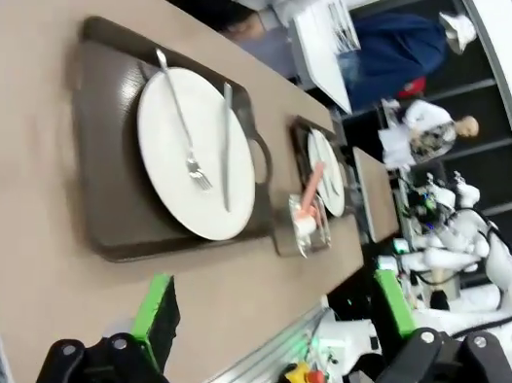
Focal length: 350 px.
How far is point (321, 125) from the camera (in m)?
1.183
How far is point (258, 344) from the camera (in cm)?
54.3
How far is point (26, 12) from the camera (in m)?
0.292
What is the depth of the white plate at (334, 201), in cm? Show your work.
Actual size ~ 26.1 cm
Edge pixels: (315, 130), (338, 216)
Apparent size = sqrt((338 - 315)**2 + (216 - 130)**2) = 89 px
Depth = focal length * actual size / apparent size = 350 * 26.1 / 89 = 102.6 cm
